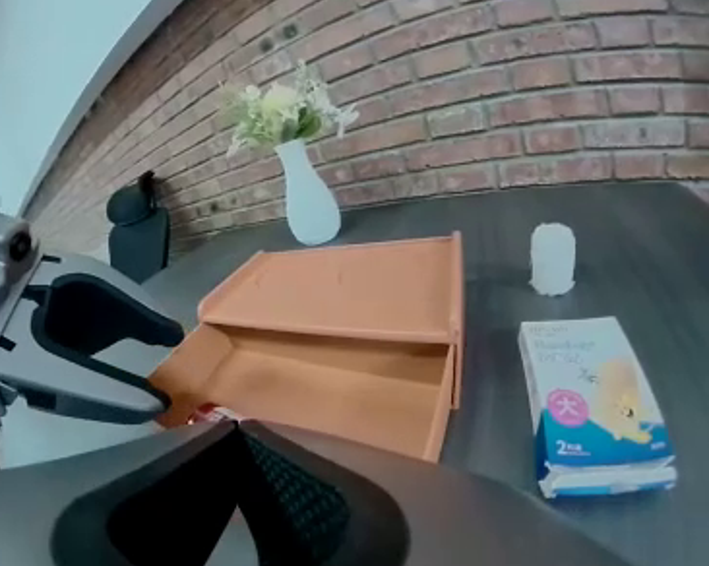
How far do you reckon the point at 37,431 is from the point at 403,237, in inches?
24.4 in
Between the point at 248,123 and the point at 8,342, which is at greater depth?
The point at 248,123
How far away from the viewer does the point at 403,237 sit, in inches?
19.7 in
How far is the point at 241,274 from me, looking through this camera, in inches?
12.7 in
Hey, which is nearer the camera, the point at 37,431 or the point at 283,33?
The point at 37,431
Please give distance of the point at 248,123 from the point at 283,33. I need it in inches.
10.6 in
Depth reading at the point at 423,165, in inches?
24.0 in
